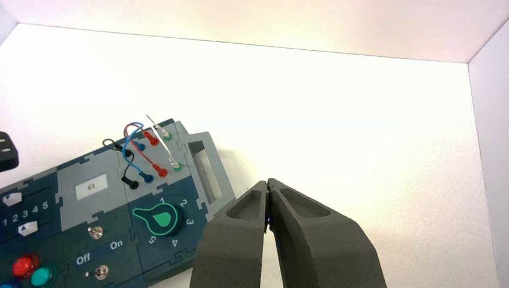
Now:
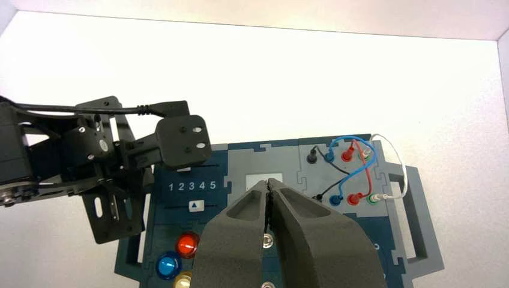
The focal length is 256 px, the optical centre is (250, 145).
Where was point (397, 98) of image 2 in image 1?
[384, 114]
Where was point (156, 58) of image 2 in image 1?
[154, 72]
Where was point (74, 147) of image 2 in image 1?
moved
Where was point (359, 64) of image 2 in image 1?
[347, 82]
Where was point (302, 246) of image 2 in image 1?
on the gripper
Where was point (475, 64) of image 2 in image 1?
[454, 84]
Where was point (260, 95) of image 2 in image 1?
[254, 109]
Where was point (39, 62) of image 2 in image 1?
[37, 73]
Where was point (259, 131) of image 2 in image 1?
[253, 144]
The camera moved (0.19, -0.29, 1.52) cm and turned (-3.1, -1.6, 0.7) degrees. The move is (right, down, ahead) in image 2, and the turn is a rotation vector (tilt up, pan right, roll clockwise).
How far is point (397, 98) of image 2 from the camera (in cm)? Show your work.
In image 1: (384, 114)
Lens distortion: small
With the camera's turn undone = (384, 114) rotated by (3.1, 1.6, -0.7) degrees = (394, 98)
Disparity in x = 394 - 397 = -3 px, too small to triangulate
Depth by eye ≈ 45.2 cm
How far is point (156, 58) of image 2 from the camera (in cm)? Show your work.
In image 1: (154, 72)
Lens distortion: small
With the camera's turn undone = (154, 72) rotated by (3.1, 1.6, -0.7) degrees = (160, 59)
Disparity in x = 160 - 156 = 4 px, too small to triangulate
Depth by eye ≈ 56.2 cm
